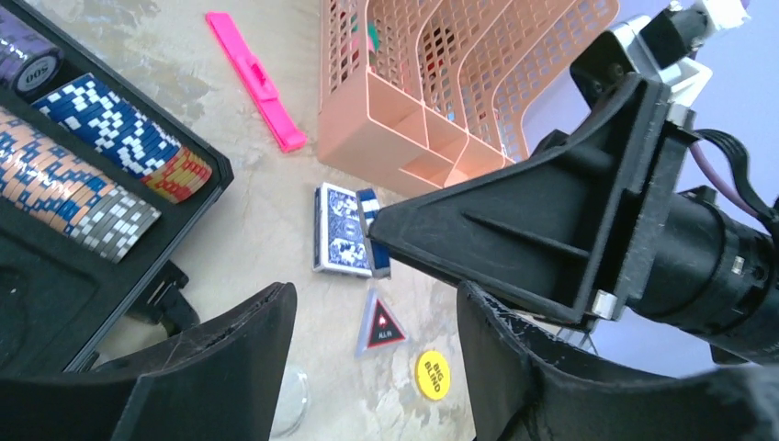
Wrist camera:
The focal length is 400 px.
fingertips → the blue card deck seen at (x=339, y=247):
9.4 inches
